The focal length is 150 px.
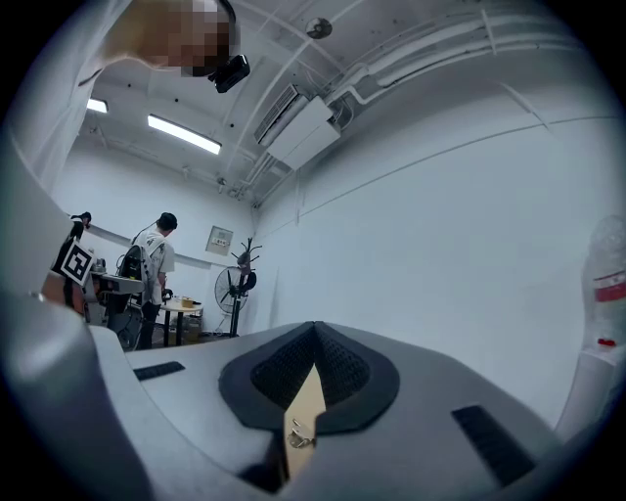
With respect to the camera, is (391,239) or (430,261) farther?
(391,239)

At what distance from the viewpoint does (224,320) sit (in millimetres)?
2721

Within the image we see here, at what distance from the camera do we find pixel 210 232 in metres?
2.83

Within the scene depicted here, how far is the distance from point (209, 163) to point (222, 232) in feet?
4.92

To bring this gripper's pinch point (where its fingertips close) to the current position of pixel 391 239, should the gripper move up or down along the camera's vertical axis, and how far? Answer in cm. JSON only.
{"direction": "up", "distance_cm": 12.1}

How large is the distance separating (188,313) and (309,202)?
2.99m

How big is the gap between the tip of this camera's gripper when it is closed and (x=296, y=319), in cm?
153.4

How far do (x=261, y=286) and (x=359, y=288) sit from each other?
1.80 m

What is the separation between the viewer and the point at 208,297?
2635 mm

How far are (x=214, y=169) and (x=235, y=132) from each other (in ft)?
3.53

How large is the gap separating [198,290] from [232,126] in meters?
3.11

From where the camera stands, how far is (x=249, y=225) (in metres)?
3.42

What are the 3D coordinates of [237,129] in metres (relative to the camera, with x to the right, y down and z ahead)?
(-1.261, -1.964, 1.880)

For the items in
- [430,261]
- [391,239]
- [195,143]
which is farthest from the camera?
[195,143]

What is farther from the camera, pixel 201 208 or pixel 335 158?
pixel 201 208

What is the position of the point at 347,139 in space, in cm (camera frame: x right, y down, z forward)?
(45.2, -146.7, 169.0)

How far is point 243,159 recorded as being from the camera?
2.40 meters

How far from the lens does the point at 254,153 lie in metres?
2.25

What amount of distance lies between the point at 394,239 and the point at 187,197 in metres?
3.85

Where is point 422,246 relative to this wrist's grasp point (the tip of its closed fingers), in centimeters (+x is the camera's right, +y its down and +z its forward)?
(67.1, -7.1, 68.5)

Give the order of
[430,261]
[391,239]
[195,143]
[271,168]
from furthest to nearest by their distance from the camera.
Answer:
[271,168]
[195,143]
[391,239]
[430,261]

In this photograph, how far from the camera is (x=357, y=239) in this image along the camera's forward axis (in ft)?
3.89

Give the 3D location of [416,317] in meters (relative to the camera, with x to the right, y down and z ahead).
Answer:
(0.587, 0.394, 0.706)

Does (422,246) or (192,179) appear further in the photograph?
(192,179)

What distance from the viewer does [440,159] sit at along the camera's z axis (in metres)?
0.77

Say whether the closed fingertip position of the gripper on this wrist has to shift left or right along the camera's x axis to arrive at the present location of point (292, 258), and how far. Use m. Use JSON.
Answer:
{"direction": "left", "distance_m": 0.256}

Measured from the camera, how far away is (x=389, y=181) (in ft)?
3.54
